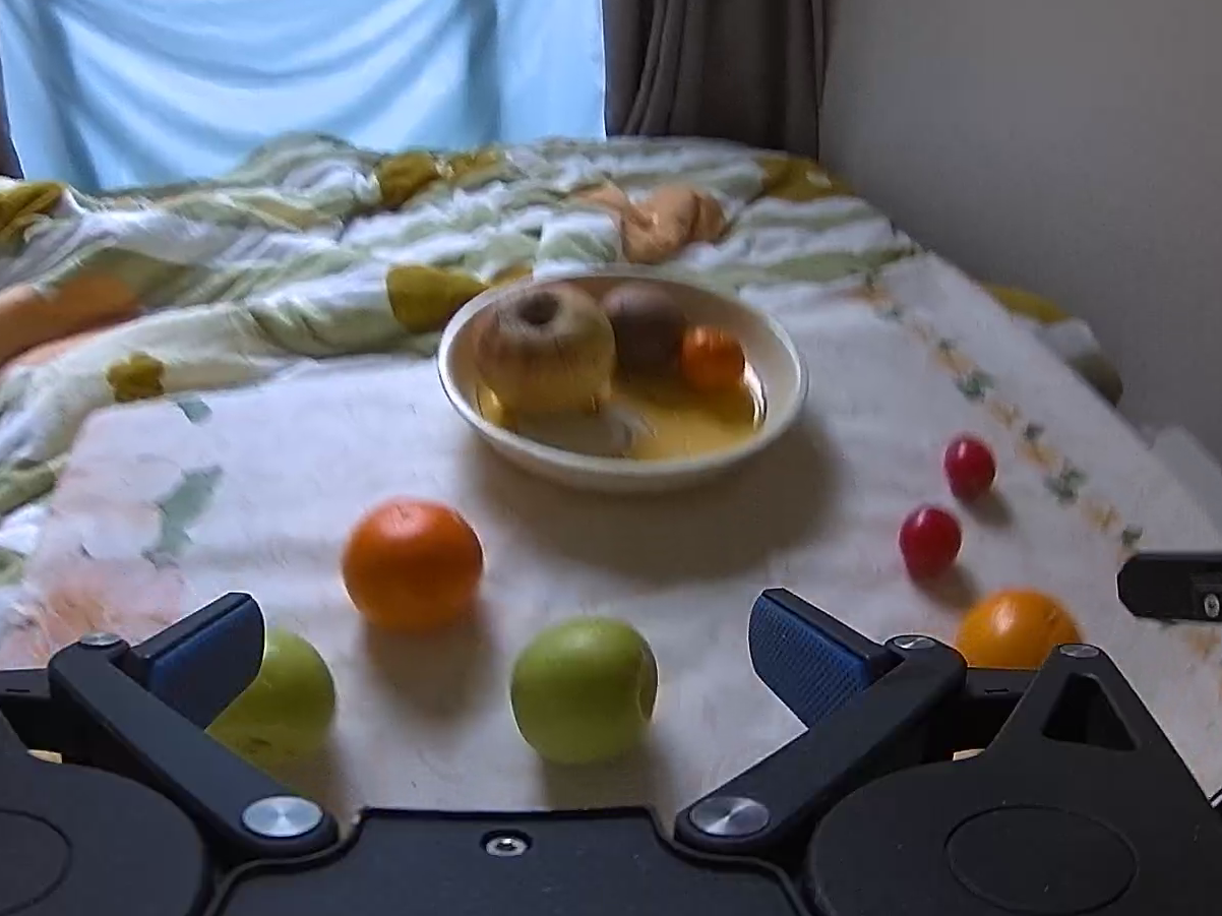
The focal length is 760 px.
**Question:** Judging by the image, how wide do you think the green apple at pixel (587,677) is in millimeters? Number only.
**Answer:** 48

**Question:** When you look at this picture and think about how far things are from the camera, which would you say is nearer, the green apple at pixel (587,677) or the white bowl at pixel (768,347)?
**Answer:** green apple

